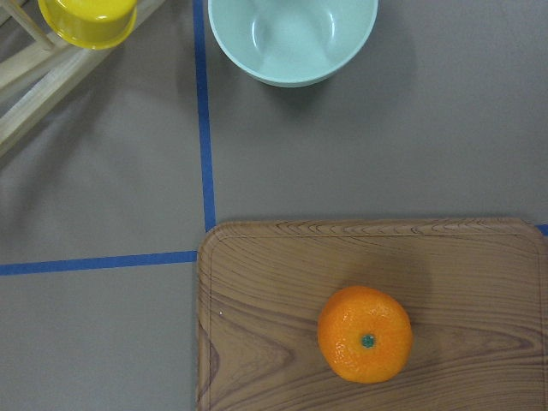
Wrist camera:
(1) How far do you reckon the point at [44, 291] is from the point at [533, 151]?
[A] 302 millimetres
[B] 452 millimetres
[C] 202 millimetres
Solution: B
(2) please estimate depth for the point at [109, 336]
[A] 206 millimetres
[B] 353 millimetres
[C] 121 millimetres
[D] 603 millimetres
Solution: B
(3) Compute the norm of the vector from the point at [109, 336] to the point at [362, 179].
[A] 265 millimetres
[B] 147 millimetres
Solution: A
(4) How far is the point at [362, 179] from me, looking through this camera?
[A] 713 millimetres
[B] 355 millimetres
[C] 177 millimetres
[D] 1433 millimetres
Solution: B
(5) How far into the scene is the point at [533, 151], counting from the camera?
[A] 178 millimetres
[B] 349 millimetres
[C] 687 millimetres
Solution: B
